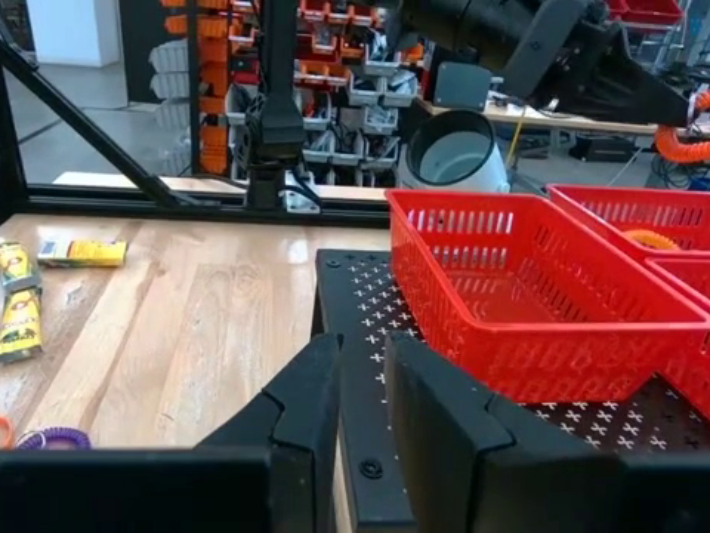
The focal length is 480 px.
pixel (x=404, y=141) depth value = 94 in
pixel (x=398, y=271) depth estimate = 12 in
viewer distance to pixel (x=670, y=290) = 9 in
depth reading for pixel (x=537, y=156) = 162 in
